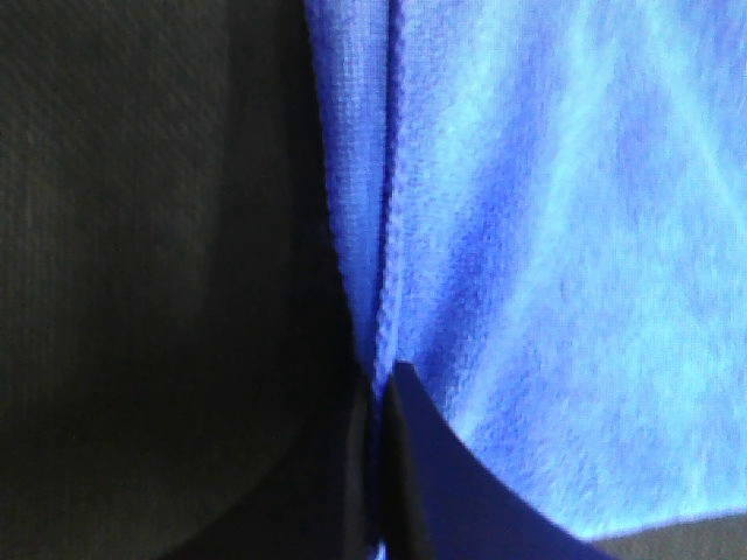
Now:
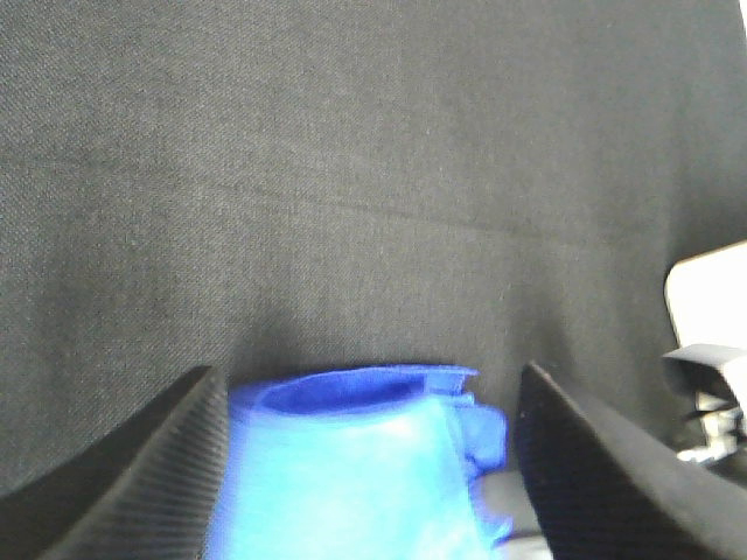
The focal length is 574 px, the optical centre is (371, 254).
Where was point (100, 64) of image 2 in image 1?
out of view
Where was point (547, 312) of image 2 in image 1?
out of view
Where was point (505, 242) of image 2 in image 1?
out of view
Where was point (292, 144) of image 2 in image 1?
out of view
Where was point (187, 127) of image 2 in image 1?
out of view
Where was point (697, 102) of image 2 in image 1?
out of view
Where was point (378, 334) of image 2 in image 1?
out of view
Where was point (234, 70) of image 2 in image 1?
out of view
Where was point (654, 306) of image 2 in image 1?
out of view
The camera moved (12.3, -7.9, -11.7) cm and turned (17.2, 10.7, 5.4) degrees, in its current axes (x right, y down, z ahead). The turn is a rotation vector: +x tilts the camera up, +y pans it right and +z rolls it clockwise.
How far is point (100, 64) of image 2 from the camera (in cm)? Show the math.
Match in image 1: out of view, so can't triangulate
Estimated depth ≈ 27.6 cm
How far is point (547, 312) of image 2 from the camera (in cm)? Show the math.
Match in image 1: out of view, so can't triangulate
Estimated depth ≈ 41.6 cm
